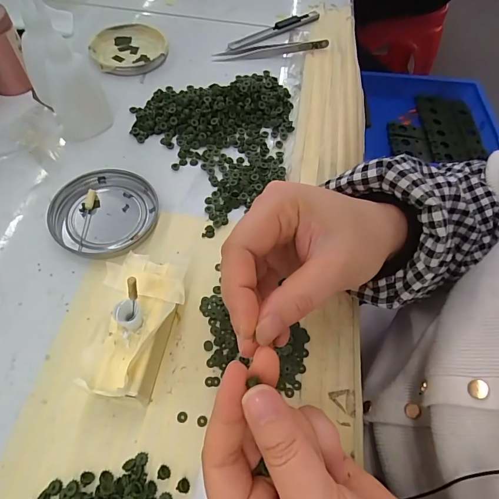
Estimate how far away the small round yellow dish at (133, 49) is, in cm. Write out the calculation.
Opposite edges: (88, 53), (168, 45)
Physical size: about 8.7 cm
Apparent size = sqrt((168 - 88)^2 + (53 - 45)^2) = 80 px
Focal length: about 360 px
Depth = focal length * physical size / apparent size = 360 * 8.7 / 80 = 39.1 cm
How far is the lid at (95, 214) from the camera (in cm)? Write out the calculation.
Opposite edges: (47, 214), (158, 214)
Physical size: about 8.7 cm
Apparent size = 158 - 47 = 111 px
Depth = focal length * physical size / apparent size = 360 * 8.7 / 111 = 28.2 cm
